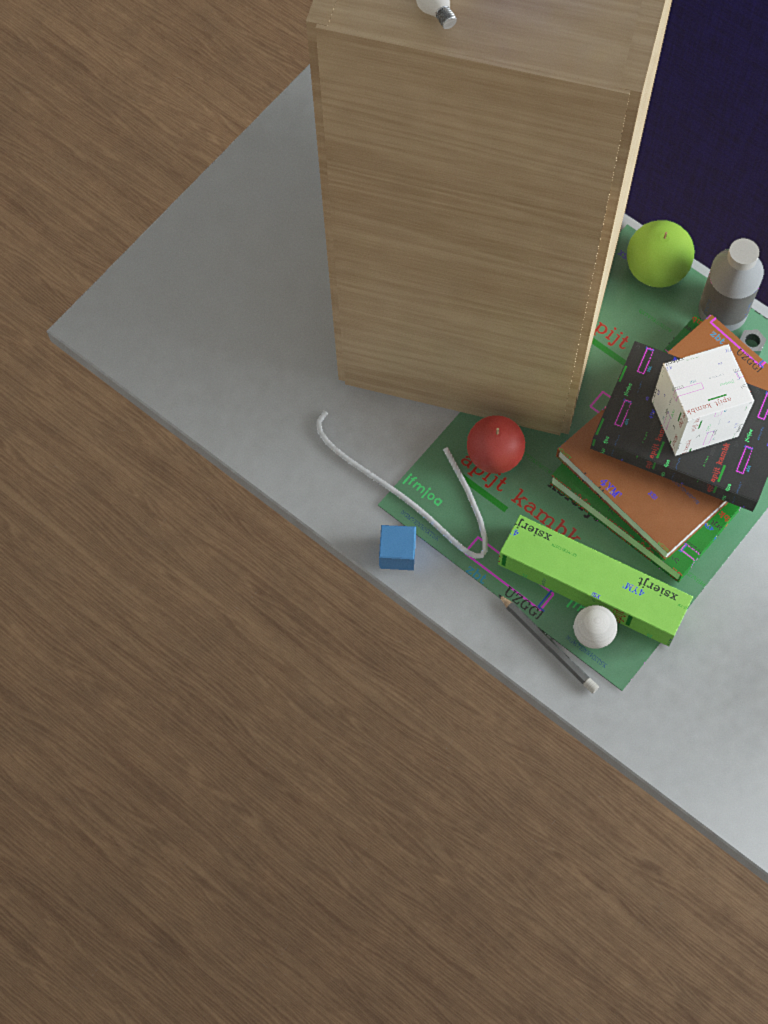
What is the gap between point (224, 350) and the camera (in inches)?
69.98

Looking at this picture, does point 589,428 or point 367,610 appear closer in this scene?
point 589,428

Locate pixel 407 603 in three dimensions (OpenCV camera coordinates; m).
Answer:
(0.024, 0.093, 1.669)

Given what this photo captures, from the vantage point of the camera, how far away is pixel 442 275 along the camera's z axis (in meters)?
1.490

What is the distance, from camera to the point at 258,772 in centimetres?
256.4

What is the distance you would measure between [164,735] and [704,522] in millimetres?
1191

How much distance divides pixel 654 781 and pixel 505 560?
0.262 m

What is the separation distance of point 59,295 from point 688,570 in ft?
5.138

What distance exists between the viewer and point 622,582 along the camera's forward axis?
1.631 meters

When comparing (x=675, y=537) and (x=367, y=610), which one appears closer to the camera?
(x=675, y=537)

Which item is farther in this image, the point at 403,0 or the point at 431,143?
the point at 431,143

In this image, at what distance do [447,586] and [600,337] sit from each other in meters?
0.330

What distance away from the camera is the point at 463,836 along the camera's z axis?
2.522m

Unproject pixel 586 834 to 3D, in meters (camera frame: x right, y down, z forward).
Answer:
(0.311, 0.495, 2.521)

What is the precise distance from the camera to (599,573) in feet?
5.363

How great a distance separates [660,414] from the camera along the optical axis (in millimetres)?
1652

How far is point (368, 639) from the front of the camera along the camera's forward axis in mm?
2643
